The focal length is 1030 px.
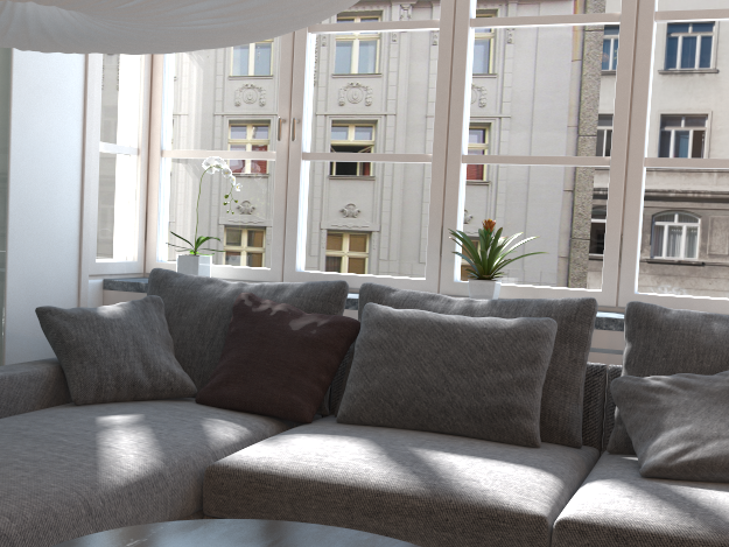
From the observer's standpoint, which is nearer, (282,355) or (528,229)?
(282,355)

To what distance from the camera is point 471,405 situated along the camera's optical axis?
10.5 feet

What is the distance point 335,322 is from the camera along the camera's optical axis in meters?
3.53

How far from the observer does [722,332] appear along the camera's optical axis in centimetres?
322

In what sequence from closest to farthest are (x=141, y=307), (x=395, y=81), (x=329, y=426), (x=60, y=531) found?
(x=60, y=531)
(x=329, y=426)
(x=141, y=307)
(x=395, y=81)

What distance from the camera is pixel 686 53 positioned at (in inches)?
2224

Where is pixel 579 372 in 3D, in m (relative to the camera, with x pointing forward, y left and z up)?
(3.35, -0.68, -0.32)

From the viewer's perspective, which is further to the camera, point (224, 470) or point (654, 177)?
point (654, 177)

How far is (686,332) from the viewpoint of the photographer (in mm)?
3244

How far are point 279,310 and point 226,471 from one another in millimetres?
907

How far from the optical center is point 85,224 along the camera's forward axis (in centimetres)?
418

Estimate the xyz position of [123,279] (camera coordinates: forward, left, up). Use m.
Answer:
(4.39, 1.04, -0.02)

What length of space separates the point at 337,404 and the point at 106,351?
0.82 metres

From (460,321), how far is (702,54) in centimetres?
5675

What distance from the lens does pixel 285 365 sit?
3.45m

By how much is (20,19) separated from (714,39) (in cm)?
5811

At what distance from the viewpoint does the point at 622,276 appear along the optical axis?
12.9ft

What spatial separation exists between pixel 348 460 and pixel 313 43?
38154 millimetres

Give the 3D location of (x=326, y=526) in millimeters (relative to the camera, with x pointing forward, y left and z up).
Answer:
(2060, 78, -509)

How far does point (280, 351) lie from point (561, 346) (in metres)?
0.93

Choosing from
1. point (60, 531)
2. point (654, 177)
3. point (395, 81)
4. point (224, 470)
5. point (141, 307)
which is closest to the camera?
point (60, 531)

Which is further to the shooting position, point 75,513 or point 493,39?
point 493,39

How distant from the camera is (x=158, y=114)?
4.58m
